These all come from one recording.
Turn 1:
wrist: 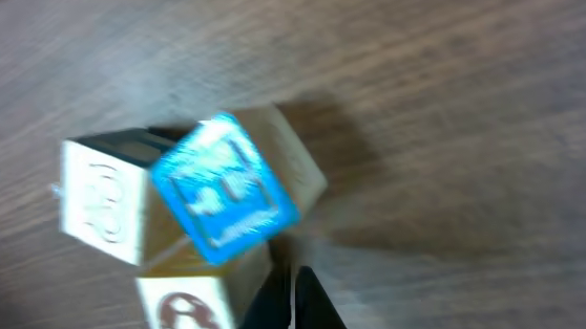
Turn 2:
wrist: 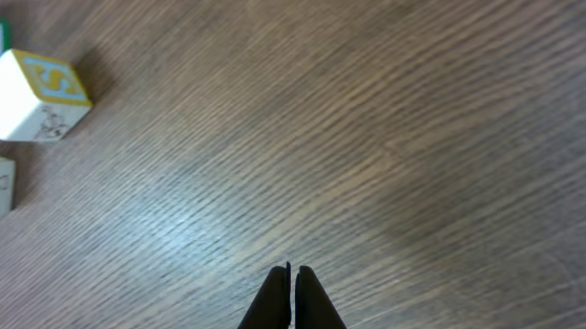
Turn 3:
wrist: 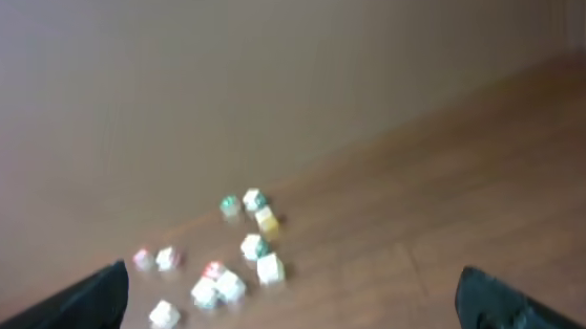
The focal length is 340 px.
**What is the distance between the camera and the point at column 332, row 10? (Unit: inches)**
23.1

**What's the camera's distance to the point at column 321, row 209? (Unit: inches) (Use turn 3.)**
23.5

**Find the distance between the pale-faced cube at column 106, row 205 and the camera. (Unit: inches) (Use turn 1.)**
3.7

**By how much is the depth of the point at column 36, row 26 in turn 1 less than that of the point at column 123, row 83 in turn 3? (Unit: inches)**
19.0

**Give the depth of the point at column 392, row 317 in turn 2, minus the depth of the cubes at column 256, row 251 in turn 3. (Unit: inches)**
-16.7

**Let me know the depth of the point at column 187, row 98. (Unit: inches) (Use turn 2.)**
6.1

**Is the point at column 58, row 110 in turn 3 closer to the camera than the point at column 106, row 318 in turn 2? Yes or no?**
no

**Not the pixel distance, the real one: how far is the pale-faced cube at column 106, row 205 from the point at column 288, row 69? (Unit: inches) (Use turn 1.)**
2.5

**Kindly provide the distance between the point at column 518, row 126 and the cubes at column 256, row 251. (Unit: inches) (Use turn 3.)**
18.7

